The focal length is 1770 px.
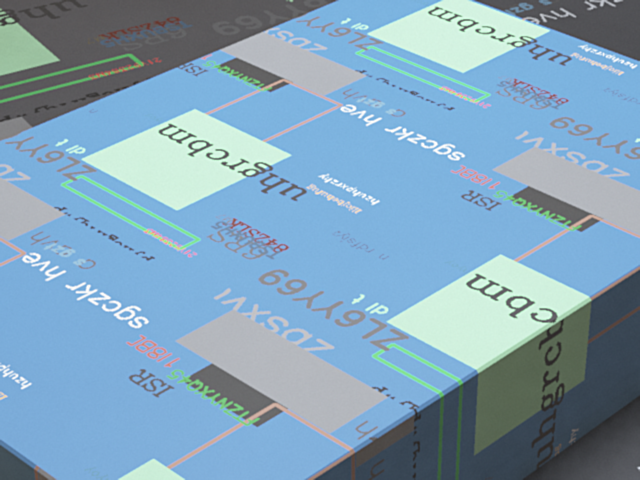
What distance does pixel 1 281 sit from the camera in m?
0.510

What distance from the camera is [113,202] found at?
21.60 inches

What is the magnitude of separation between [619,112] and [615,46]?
17.1 cm

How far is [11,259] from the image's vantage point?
52.0 centimetres

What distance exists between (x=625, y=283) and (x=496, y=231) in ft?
0.142

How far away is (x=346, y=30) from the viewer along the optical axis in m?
0.657

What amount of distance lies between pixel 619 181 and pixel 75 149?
0.176m

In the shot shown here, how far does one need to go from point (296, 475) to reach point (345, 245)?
0.109m

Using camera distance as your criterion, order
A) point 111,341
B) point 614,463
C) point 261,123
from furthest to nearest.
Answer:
point 261,123
point 614,463
point 111,341

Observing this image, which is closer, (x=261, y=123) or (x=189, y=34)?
(x=261, y=123)

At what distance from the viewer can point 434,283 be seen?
0.508m

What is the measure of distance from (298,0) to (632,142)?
10.38 inches

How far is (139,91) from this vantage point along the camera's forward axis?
61.4cm

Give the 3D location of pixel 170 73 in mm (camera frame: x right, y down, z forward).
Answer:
(-53, -59, 626)

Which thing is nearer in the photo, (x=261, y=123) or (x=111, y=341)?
(x=111, y=341)

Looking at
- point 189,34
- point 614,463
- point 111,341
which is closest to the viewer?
point 111,341

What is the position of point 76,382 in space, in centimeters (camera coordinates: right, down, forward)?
(-6.4, 3.8, 46.8)

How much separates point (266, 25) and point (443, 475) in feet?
1.143

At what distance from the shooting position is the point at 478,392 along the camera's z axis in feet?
1.560

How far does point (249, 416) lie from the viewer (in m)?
0.455

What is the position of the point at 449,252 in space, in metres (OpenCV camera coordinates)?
(0.038, 0.004, 0.523)

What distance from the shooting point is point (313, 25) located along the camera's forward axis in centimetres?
66.1
